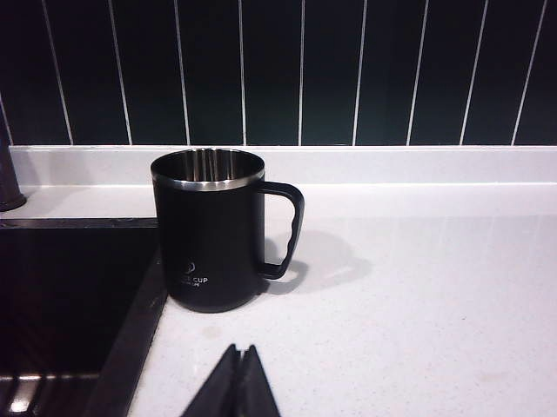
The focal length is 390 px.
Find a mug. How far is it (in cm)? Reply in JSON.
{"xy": [210, 190], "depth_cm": 26.4}
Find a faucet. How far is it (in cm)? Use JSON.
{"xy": [12, 199], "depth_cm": 47.5}
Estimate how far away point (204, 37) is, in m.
0.490
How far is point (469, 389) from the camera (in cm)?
24.7
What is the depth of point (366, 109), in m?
0.537
